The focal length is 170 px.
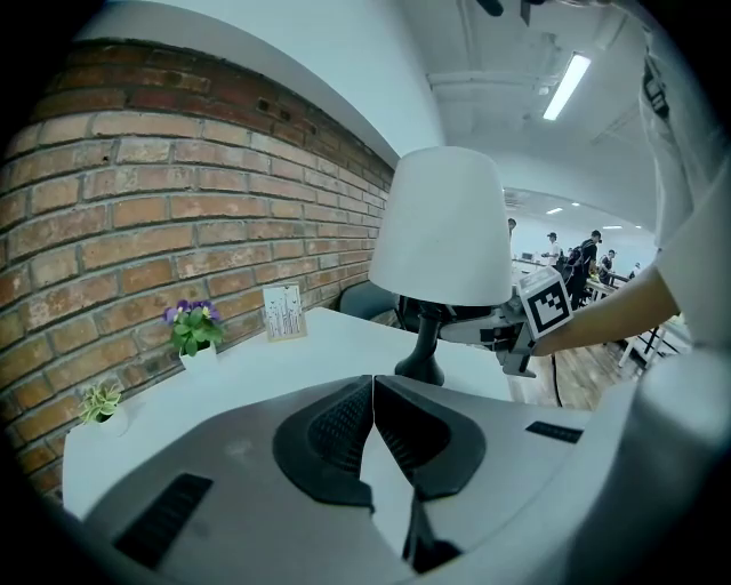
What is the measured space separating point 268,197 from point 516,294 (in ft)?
1.867

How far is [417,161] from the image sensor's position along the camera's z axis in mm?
164

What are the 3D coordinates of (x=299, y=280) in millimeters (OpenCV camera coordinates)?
(-219, -39, 536)

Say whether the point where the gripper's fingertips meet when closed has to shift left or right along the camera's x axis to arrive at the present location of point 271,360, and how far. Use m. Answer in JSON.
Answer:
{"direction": "left", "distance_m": 0.220}

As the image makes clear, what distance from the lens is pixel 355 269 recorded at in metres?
0.823

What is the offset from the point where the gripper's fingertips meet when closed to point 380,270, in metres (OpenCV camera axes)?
(0.008, -0.080, 0.095)

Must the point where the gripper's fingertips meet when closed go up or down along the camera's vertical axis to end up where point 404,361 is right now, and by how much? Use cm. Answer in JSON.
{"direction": "down", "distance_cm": 7.8}

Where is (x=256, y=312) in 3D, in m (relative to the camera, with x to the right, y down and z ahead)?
(-0.300, 0.054, 0.417)

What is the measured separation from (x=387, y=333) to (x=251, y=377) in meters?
0.343

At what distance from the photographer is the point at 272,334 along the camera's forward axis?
0.398 metres

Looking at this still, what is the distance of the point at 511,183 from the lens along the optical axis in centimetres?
213.5

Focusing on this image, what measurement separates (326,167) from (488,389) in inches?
30.69

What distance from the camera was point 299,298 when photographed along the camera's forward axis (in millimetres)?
432

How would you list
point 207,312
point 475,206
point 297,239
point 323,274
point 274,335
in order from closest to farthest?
point 475,206 < point 207,312 < point 274,335 < point 297,239 < point 323,274

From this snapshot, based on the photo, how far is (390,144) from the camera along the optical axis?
0.613m

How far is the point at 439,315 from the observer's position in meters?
0.260

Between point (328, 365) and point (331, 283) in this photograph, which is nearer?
point (328, 365)

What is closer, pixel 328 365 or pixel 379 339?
pixel 328 365

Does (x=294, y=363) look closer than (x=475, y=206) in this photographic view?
No

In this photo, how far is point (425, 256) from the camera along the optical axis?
0.170 meters

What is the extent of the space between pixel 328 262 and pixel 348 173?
1.291 ft

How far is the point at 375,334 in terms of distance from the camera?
1.504ft

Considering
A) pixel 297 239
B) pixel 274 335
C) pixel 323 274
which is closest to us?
pixel 274 335

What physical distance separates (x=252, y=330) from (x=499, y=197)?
57.3cm

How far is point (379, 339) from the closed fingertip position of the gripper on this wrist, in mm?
332

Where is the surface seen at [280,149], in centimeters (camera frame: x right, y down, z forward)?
(-24.0, -39.6, 36.3)

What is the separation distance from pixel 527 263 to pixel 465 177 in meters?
5.701
